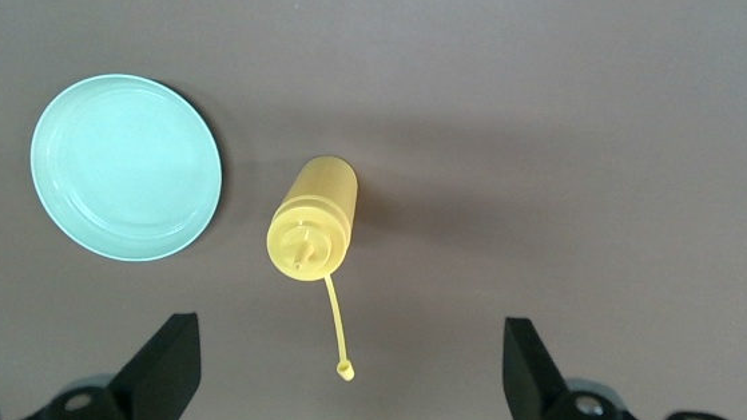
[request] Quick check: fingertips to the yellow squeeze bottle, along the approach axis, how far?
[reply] 22 cm
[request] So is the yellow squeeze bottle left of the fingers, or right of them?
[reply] left
